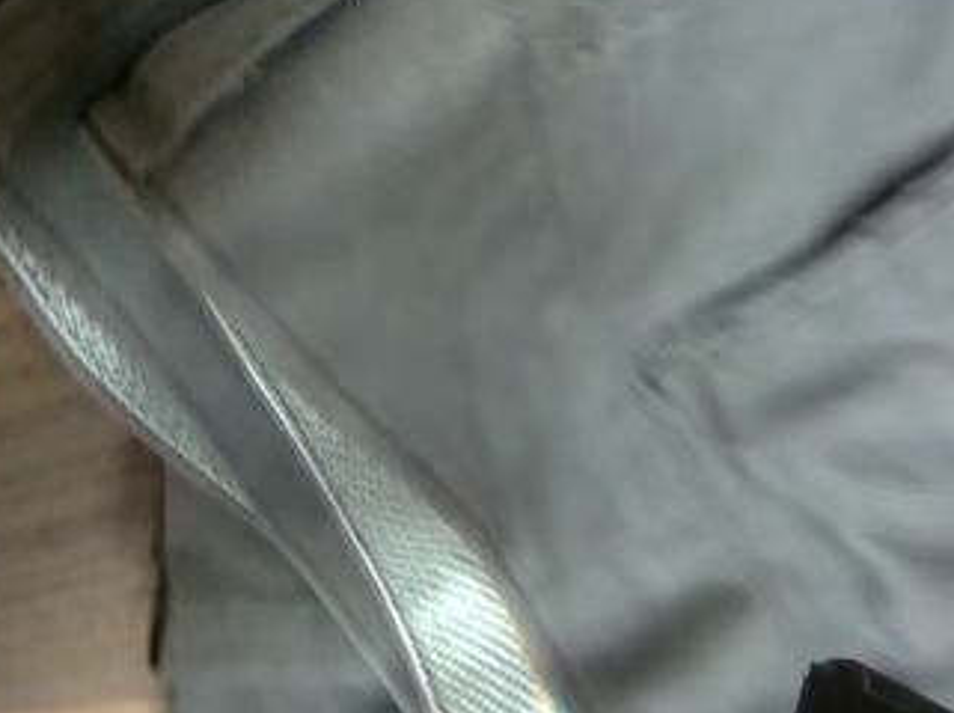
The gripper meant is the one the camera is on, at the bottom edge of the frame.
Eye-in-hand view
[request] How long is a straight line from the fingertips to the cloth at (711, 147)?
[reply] Close to 11.9 centimeters.
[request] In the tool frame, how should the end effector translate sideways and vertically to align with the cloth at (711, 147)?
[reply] It's 6.5 centimeters right and 3.1 centimeters up in the gripper's frame.
